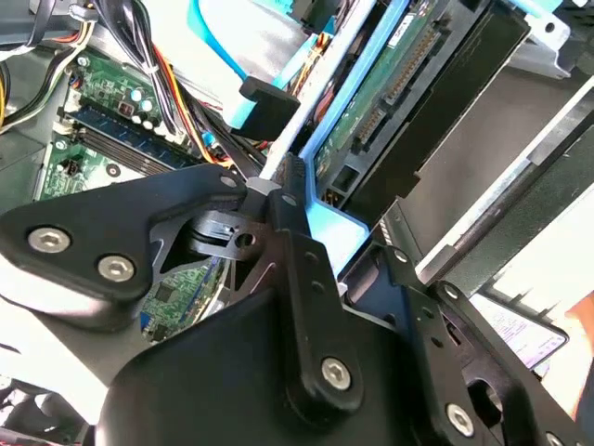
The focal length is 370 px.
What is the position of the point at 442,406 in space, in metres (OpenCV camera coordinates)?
(0.027, 0.034, 0.067)

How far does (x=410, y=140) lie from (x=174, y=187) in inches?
3.31

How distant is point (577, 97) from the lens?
0.420 ft

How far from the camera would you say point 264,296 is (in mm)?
80

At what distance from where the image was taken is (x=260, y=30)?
10.53 inches

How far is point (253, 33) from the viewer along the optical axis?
269 mm

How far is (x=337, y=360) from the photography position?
65mm

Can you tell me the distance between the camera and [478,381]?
4.03 inches

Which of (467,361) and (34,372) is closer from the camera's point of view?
(34,372)

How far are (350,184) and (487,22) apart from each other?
68 mm

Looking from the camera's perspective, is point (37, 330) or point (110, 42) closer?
point (37, 330)

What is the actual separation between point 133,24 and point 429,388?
8.62 inches

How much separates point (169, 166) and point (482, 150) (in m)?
0.216

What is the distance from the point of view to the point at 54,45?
26.3 centimetres

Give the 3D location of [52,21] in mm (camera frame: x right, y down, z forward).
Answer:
(-143, -116, 213)

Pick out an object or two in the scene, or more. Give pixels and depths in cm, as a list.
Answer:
- flat rectangular disk (390, 93): 12.7 cm

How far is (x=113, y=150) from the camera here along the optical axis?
289 millimetres

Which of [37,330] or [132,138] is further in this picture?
[132,138]
